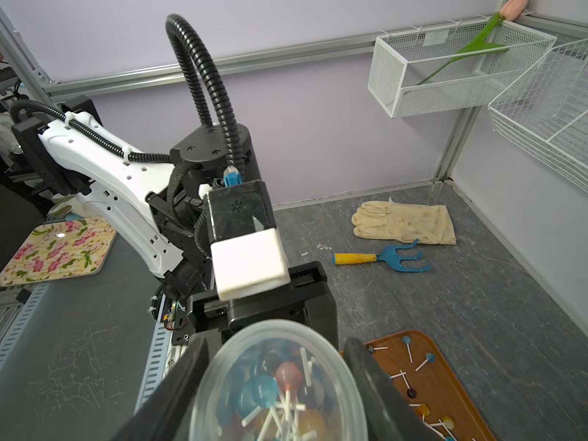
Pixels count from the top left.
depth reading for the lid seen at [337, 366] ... 3.2 in.
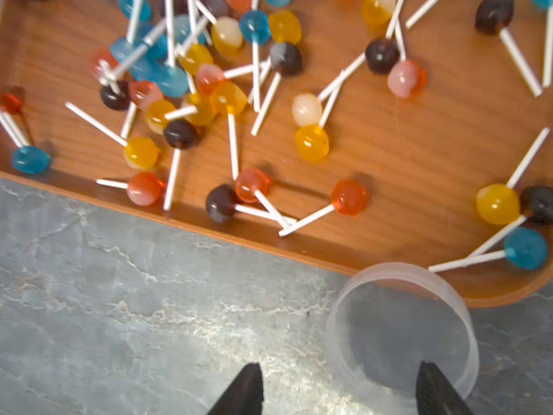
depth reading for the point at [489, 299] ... 3.9 in.
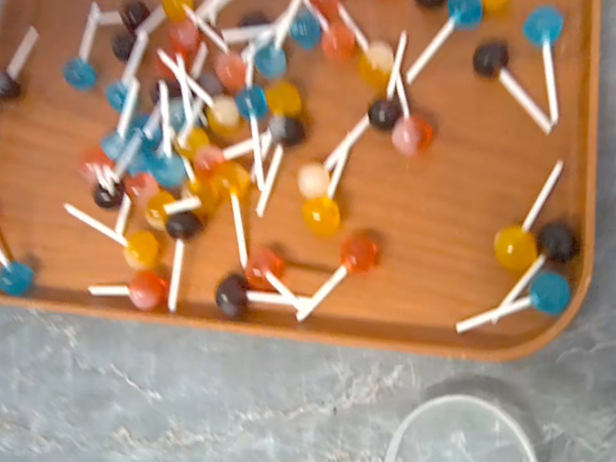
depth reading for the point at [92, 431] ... 10.6 in.
